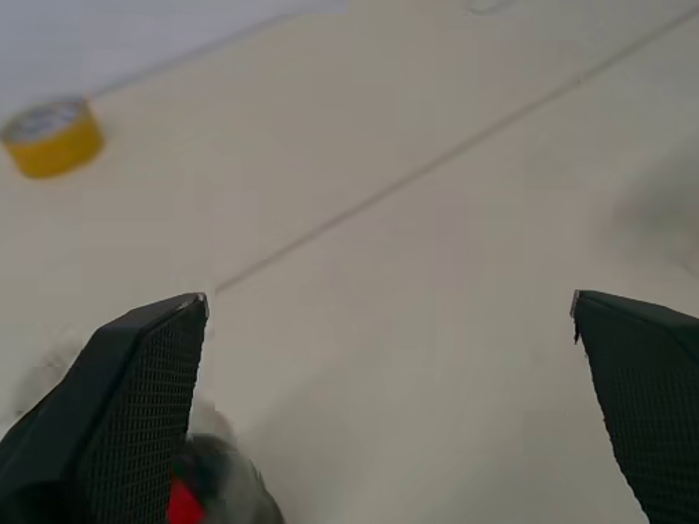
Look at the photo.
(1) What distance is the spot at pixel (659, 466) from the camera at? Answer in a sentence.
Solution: The range from the camera to the spot at pixel (659, 466) is 8 centimeters.
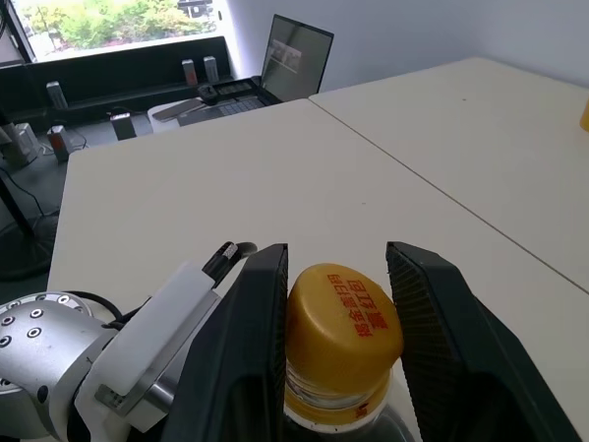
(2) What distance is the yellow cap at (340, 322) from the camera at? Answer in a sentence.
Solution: The range from the camera to the yellow cap at (340, 322) is 8 centimeters.
